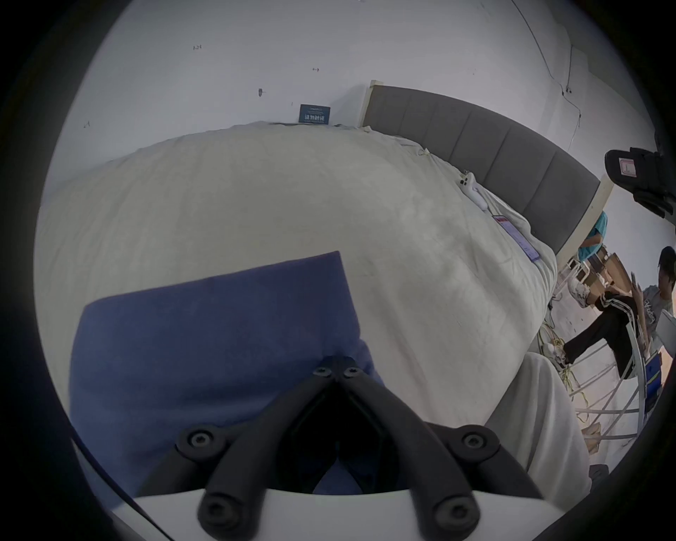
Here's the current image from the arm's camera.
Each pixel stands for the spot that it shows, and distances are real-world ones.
| measured distance the point at (490, 254) to the point at (221, 296) | 39.5 centimetres |
| measured distance the point at (219, 341) to the point at (291, 211) | 18.2 centimetres |
| measured distance the point at (298, 142) to the point at (244, 147) | 14.8 centimetres |
